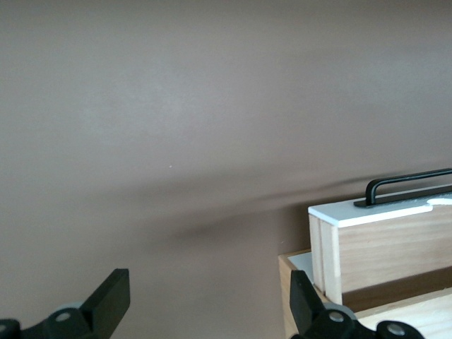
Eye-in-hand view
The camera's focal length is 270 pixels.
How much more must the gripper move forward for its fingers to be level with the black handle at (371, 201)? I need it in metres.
Still 0.241 m.
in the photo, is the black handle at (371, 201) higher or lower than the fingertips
In the photo, the black handle at (371, 201) appears higher than the fingertips.
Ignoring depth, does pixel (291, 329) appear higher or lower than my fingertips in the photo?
In the photo, pixel (291, 329) appears lower than the fingertips.
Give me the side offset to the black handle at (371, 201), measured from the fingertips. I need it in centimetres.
Estimate: 22.2 cm right.
